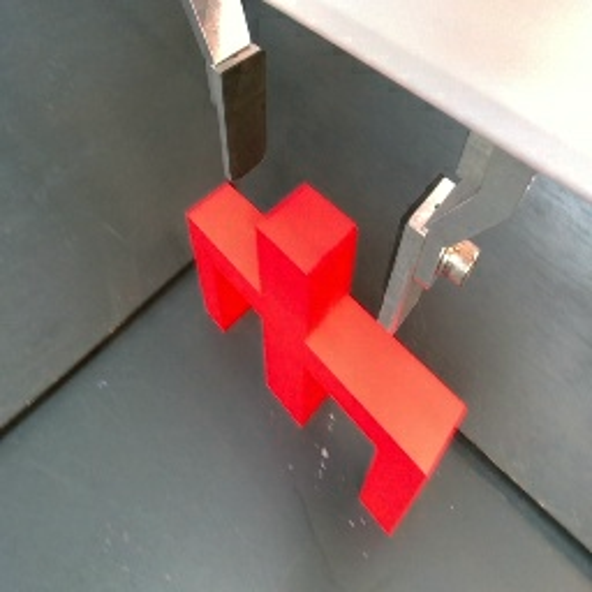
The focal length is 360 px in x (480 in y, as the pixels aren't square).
Tell me how far into the scene the spot at pixel (142, 250) sits, measured from the camera.
1: 247 mm
2: 155 mm
Answer:
1: 247 mm
depth from camera for the spot at pixel (234, 572)
1: 320 mm
2: 177 mm
Answer:
2: 177 mm
how far between the spot at pixel (484, 447) and the spot at pixel (142, 250)
1: 133 mm
2: 677 mm
3: 394 mm
4: 229 mm
Answer:
4: 229 mm
For this image, determine the depth of the spot at pixel (341, 292).
1: 35 mm
2: 77 mm
3: 167 mm
4: 364 mm
Answer:
3: 167 mm
